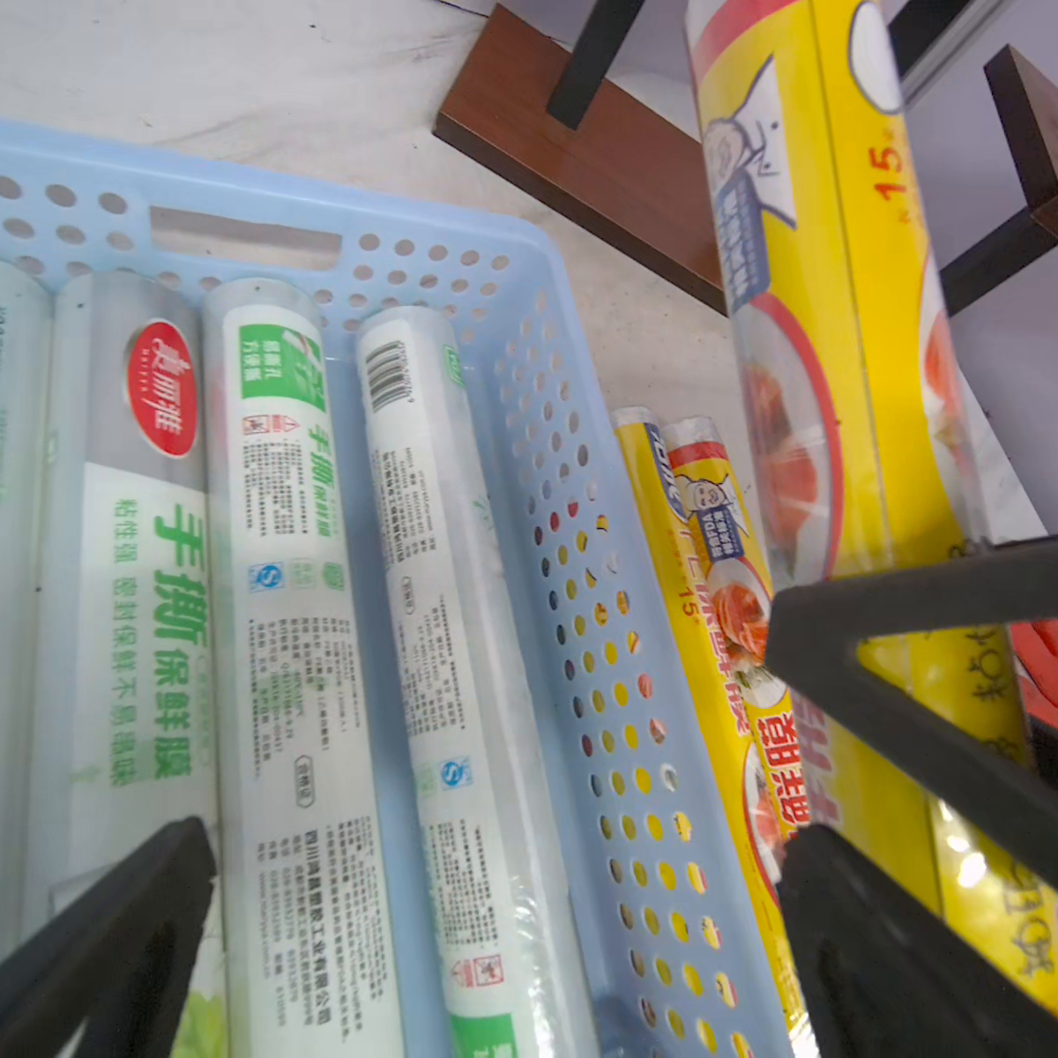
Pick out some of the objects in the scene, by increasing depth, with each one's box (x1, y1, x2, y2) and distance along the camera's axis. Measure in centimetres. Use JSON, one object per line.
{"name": "white cling film roll", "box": [203, 279, 405, 1058], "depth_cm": 16.3}
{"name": "white cling film roll", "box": [25, 272, 227, 1058], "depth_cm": 16.6}
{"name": "white cling film roll", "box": [356, 307, 600, 1058], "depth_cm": 18.4}
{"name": "brown wooden block", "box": [434, 6, 724, 312], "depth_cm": 43.9}

